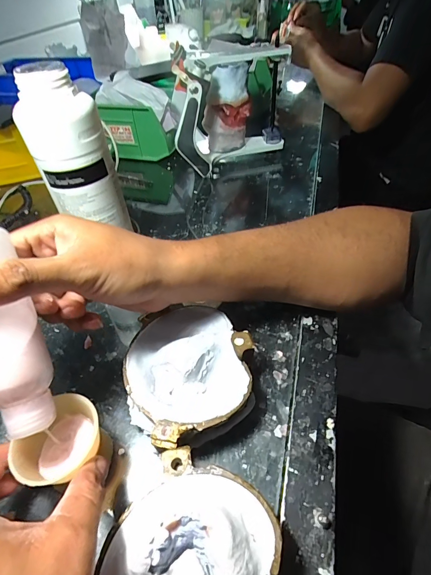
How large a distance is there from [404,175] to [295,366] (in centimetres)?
80.9

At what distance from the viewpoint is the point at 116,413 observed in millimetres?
250

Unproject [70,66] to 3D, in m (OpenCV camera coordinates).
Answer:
(-0.294, -0.449, 0.648)

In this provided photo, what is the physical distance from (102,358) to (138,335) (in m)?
0.050

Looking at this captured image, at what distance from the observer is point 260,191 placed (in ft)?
1.562

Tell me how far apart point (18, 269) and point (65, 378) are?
137 mm

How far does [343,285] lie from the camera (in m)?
0.271

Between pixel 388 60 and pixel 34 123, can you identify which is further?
pixel 388 60

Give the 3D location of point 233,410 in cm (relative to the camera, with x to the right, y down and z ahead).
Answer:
(1.2, 8.4, 21.6)

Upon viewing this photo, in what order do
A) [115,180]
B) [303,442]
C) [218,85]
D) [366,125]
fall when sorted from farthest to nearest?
[366,125]
[218,85]
[115,180]
[303,442]

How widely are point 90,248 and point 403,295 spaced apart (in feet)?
0.896

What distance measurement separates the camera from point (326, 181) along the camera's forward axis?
0.477 metres

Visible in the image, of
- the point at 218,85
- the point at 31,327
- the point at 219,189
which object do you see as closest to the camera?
the point at 31,327

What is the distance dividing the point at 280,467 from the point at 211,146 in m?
0.461

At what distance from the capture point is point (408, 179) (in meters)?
0.864

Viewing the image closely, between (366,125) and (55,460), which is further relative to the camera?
(366,125)

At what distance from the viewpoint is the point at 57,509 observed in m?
0.149

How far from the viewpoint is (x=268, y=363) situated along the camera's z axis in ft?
0.893

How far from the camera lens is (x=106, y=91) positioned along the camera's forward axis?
1.689ft

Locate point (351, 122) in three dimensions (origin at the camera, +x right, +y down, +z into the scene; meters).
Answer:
(0.293, -0.355, 0.685)

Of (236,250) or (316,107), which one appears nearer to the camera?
(236,250)

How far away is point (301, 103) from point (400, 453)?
27.85 inches

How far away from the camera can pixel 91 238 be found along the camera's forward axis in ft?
0.683
